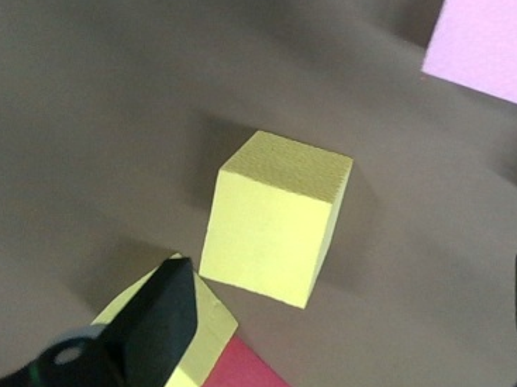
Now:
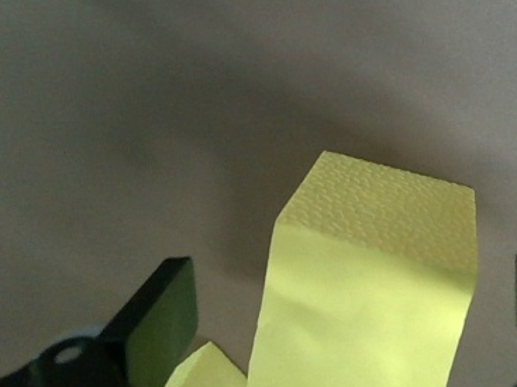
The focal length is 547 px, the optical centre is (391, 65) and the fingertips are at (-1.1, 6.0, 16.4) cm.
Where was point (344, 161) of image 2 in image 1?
[270, 137]
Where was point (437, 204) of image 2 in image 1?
[323, 166]
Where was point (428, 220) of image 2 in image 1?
[314, 174]
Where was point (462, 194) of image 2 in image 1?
[343, 161]
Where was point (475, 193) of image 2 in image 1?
[353, 161]
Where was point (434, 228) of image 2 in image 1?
[316, 178]
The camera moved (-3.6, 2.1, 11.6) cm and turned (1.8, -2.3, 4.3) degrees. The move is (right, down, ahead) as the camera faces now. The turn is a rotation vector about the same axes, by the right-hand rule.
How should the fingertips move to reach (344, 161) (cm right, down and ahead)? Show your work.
Match in image 1: (270, 137)
Lens distortion: small
Without the rotation = (270, 137) rotated by (-1.8, 2.3, -4.3) degrees = (299, 162)
Disparity in x = 299 - 344 = -45 px
Pixels from centre = 299 - 391 = -92 px
Depth = (focal length · move right - pixels from centre · move ahead) / disparity = (547 · (-3.6) - (-92) · 11.6) / (-45) = (-1969.2 - (-1067.2)) / (-45) = -902 / (-45) = 20.0 cm
Right of the camera = (x - centre x) · depth / focal length = (344 - 391) · 20.0 / 547 = -1.7 cm
Down from the camera = (y - centre y) · depth / focal length = (161 - 65) · 20.0 / 547 = 3.5 cm
Offset = (right, down, depth) - fingertips = (-1.7, 3.5, 20.0) - (-1.1, 6.0, 16.4) = (-0.6, -2.5, 3.6) cm
Between the fingers? no
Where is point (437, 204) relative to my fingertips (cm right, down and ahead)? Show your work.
Match in image 1: (323, 166)
Lens distortion: small
Without the rotation = (323, 166) rotated by (-1.8, 2.3, -4.3) degrees = (353, 187)
Disparity in x = 353 - 437 = -84 px
Pixels from centre = 353 - 391 = -38 px
Depth = (focal length · move right - pixels from centre · move ahead) / disparity = (547 · (-3.6) - (-38) · 11.6) / (-84) = (-1969.2 - (-440.8)) / (-84) = -1528.4 / (-84) = 18.2 cm
Right of the camera = (x - centre x) · depth / focal length = (437 - 391) · 18.2 / 547 = 1.5 cm
Down from the camera = (y - centre y) · depth / focal length = (204 - 65) · 18.2 / 547 = 4.6 cm
Offset = (right, down, depth) - fingertips = (1.5, 4.6, 18.2) - (-1.1, 6.0, 16.4) = (2.6, -1.4, 1.8) cm
Between the fingers? no
